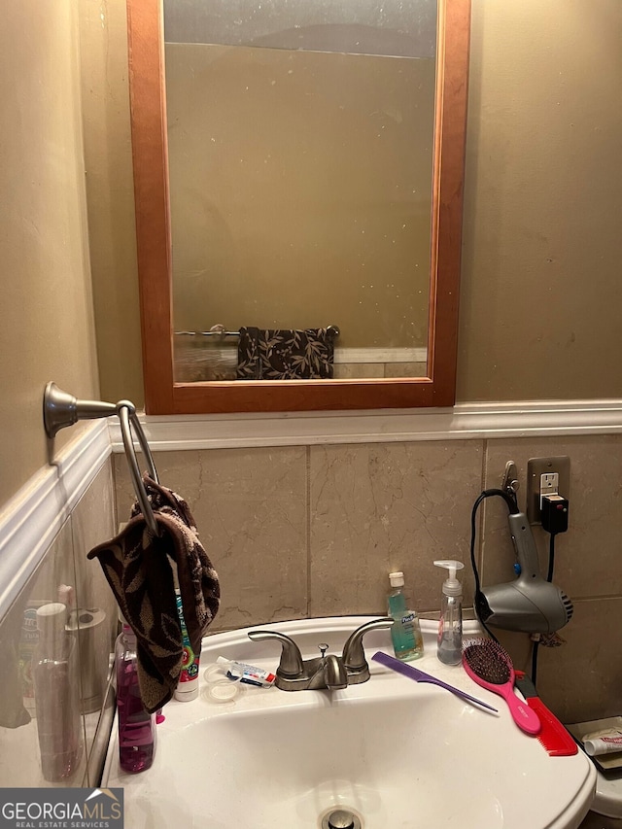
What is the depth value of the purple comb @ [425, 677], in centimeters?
108.5cm
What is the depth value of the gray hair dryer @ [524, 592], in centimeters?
115.6cm
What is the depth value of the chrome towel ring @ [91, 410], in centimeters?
76.8cm
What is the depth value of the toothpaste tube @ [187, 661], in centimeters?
104.0cm
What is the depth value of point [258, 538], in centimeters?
112.3cm
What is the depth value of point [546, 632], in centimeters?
115.8cm
